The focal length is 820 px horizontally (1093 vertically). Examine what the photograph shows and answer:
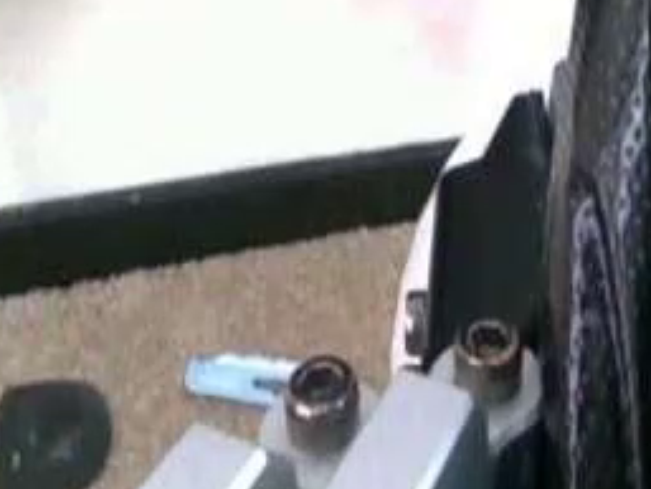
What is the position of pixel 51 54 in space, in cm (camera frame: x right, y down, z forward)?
(-14.0, -7.6, 45.8)

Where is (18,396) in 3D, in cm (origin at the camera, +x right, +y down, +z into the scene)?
(-16.6, 6.2, 50.4)

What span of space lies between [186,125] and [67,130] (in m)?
0.064

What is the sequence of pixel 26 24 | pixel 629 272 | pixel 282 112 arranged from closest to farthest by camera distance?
pixel 629 272
pixel 26 24
pixel 282 112

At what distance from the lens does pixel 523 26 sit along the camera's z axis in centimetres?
53.4

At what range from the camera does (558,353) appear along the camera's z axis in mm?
83

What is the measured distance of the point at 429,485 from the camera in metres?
0.075

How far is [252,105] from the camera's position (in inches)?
20.28

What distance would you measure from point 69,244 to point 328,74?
17.2 centimetres

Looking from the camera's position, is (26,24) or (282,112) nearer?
(26,24)

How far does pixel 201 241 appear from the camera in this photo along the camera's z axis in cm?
55.9

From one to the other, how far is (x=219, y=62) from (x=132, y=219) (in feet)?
0.320

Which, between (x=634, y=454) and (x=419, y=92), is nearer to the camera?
(x=634, y=454)

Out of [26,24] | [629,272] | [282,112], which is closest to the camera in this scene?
[629,272]

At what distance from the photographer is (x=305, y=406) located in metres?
0.092

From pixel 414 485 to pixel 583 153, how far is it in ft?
0.097

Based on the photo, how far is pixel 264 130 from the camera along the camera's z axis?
0.530m

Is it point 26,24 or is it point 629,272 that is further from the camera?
point 26,24

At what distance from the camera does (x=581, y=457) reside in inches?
3.16

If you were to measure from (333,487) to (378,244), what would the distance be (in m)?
0.520

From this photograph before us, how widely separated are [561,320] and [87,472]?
1.440 feet

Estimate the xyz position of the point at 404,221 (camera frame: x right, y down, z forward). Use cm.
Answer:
(5.9, -1.3, 60.5)

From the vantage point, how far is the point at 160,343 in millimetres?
533
